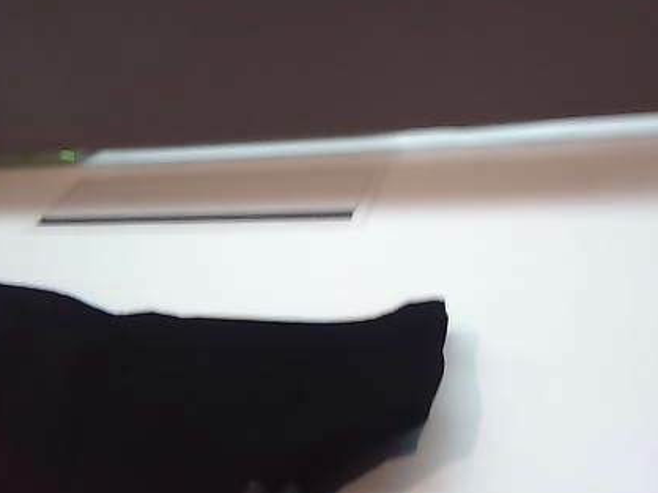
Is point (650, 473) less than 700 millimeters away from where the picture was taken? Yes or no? yes
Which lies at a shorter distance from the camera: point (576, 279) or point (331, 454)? point (331, 454)
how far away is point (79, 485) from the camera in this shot 414 millimeters
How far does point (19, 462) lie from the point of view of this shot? 432 millimeters
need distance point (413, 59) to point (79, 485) 472 millimeters
